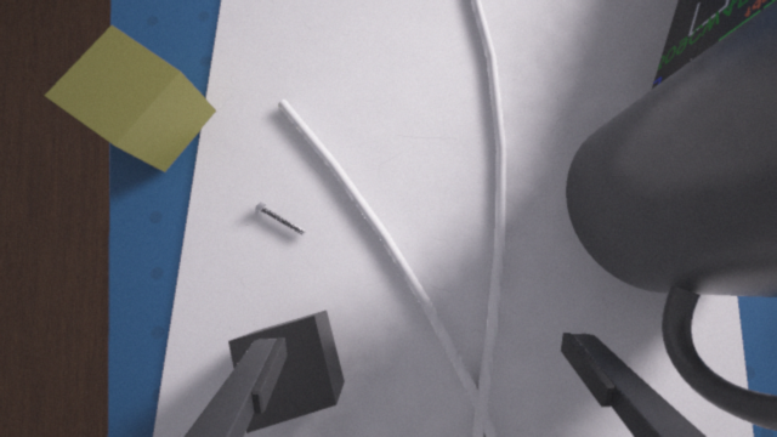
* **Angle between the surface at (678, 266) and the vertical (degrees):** 0
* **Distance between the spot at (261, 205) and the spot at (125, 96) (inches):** 3
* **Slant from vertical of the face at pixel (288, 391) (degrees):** 90
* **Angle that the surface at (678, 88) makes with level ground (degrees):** 89
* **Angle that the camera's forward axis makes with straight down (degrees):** 10
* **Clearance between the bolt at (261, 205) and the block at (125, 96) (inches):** 2
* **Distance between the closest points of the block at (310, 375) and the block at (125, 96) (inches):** 4
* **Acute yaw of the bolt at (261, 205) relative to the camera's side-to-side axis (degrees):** 30
